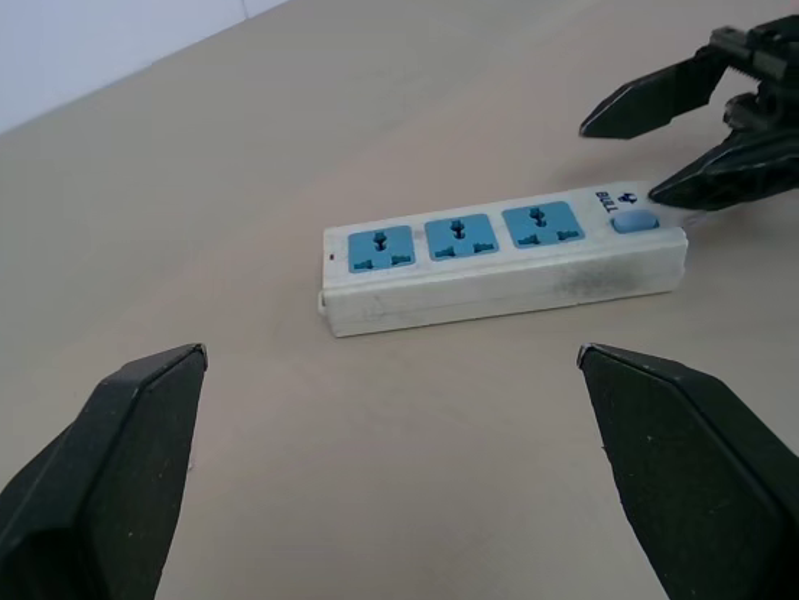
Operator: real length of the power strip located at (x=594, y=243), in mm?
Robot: 173 mm
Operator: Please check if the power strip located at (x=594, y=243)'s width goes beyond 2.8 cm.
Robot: yep
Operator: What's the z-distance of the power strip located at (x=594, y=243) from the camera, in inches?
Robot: 10.7 in
